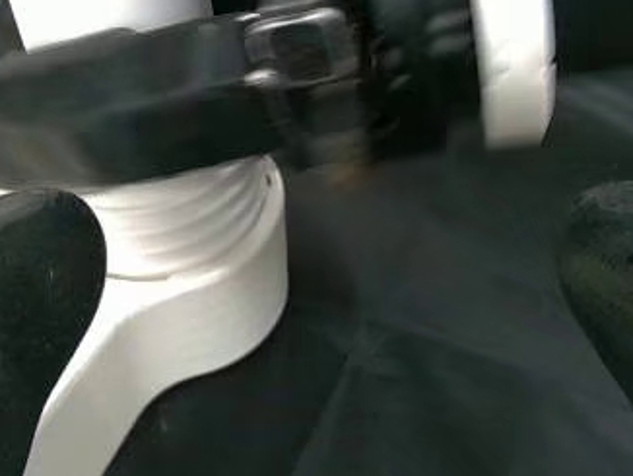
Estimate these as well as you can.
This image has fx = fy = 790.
- which is deeper the spot at pixel (599, 216) or the spot at pixel (22, 63)
= spot at pixel (22, 63)
- How far is the spot at pixel (602, 340) away from the spot at pixel (247, 459), in mm?
= 107
- Which of the two, the spot at pixel (437, 121) or the spot at pixel (451, 321), is further from the camera?
= spot at pixel (451, 321)
- From where the camera sits, does the spot at pixel (288, 340) lie nearer than the spot at pixel (602, 340)?
= no
- is the camera less than 80mm away from the spot at pixel (247, 459)
= no
- distance the spot at pixel (22, 63) and the spot at pixel (288, 340)
Use mm.
= 104
